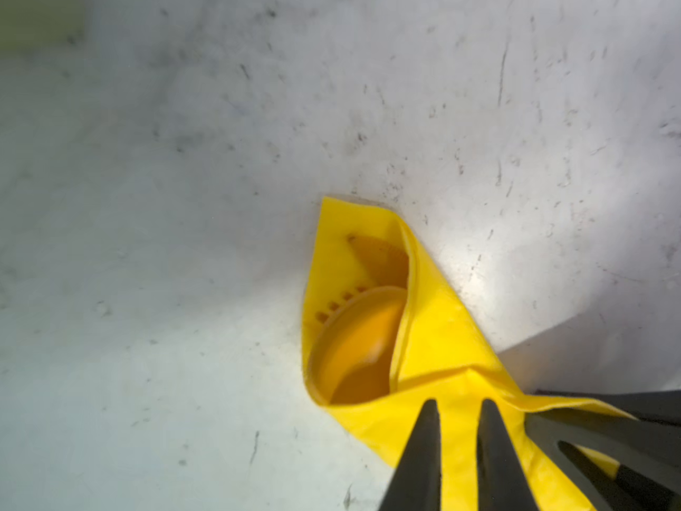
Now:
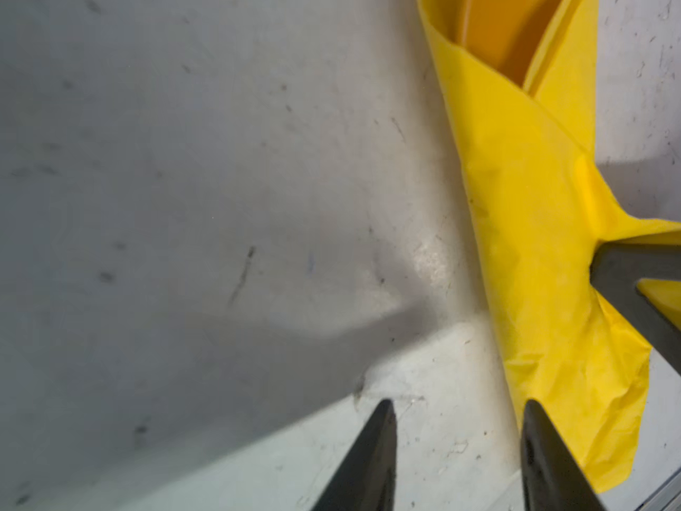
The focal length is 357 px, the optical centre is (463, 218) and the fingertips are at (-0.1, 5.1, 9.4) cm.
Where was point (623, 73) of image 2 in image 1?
[531, 240]
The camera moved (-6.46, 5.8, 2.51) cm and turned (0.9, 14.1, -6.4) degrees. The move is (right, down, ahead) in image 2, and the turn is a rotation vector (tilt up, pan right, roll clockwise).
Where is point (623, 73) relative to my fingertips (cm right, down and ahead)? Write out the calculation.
Same point in image 1: (531, 240)
Lens distortion: small
With the camera's turn undone = (531, 240) rotated by (-0.9, -14.1, 6.4) degrees = (439, 248)
Shift in x = 439 - 623 = -184 px
Pixels from centre = 439 - 463 = -24 px
Depth = (focal length * move right - pixels from centre * move ahead) / shift = (357 * (-6.46) - (-24) * 2.51) / (-184) = (-2306.22 - (-60.24)) / (-184) = -2245.98 / (-184) = 12.2 cm
Right of the camera ~ 5.5 cm
Down from the camera ~ -4.6 cm
From the fingertips = (right, down, depth) - fingertips = (5.5, -4.6, 12.2) - (-0.1, 5.1, 9.4) = (5.6, -9.7, 2.8) cm
Between the fingers? no
